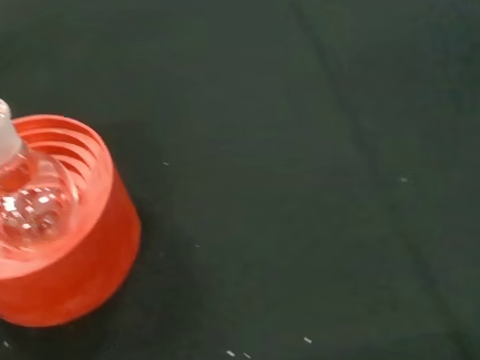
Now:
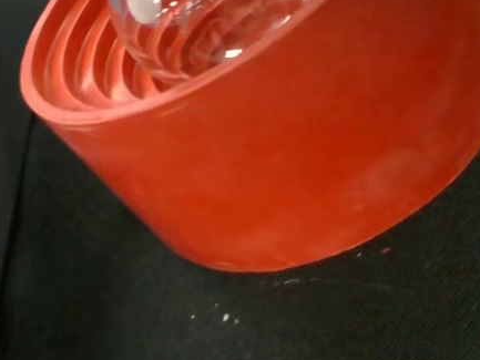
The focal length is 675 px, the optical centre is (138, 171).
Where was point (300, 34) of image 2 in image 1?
[51, 267]
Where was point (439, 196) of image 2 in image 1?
[94, 309]
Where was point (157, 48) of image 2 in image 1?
out of view
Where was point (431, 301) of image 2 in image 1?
[80, 351]
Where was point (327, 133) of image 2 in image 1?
[56, 291]
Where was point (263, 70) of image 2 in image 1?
[36, 275]
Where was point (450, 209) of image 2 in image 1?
[96, 315]
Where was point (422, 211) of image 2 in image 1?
[87, 313]
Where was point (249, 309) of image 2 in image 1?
[15, 342]
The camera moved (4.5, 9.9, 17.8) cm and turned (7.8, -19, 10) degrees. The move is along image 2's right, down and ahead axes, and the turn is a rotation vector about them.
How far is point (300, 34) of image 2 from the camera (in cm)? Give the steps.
Same point in image 1: (51, 267)
Lens distortion: small
Corrected for the turn = (51, 267) rotated by (-7.8, 19, -10) degrees = (305, 360)
Disparity in y = 360 - 34 = 326 px
Pixels from centre = 360 - 171 = 189 px
Depth = (focal length * move down - pixels from centre * move ahead) / disparity = (675 * 9.9 - 189 * 17.8) / 326 = (6682.5 - 3364.2) / 326 = 3318.3 / 326 = 10.2 cm
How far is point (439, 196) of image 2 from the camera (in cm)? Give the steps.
Same point in image 1: (94, 309)
Lens distortion: small
Corrected for the turn = (94, 309) rotated by (-7.8, 19, -10) degrees = (360, 402)
Disparity in y = 402 - 196 = 206 px
Pixels from centre = 402 - 171 = 231 px
Depth = (focal length * move down - pixels from centre * move ahead) / disparity = (675 * 9.9 - 231 * 17.8) / 206 = (6682.5 - 4111.8) / 206 = 2570.7 / 206 = 12.5 cm
